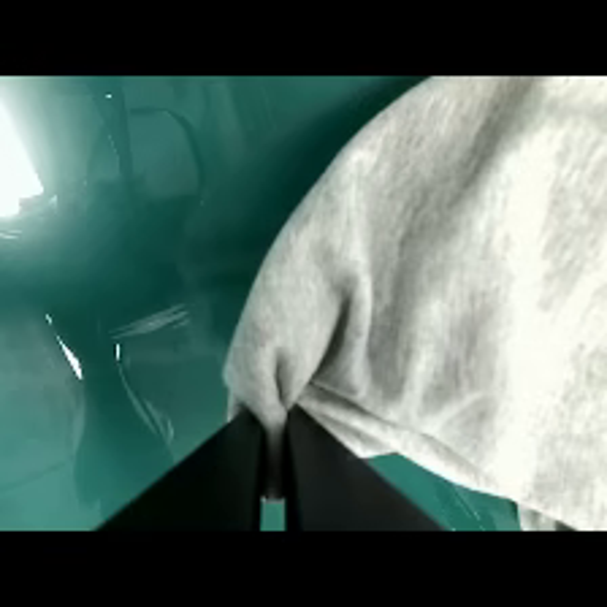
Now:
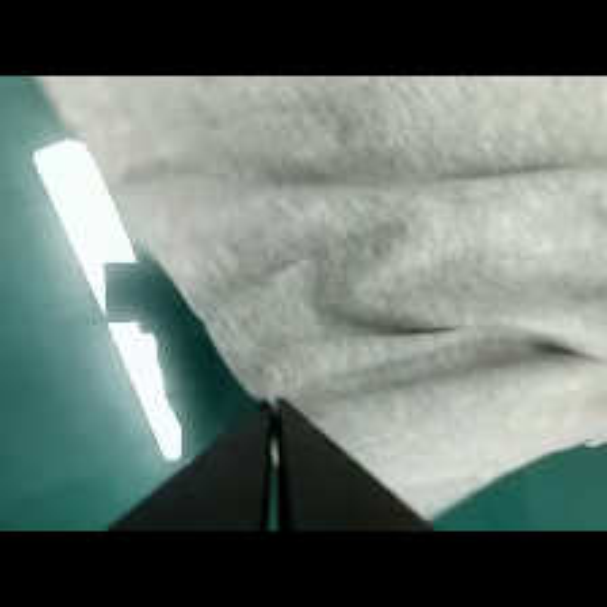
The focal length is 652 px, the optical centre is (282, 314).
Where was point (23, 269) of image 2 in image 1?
out of view
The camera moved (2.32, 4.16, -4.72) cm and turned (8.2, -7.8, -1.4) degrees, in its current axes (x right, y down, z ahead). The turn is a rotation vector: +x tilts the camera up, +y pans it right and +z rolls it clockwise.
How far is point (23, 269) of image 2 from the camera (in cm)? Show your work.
Match in image 1: out of view, so can't triangulate
Depth: about 20.7 cm
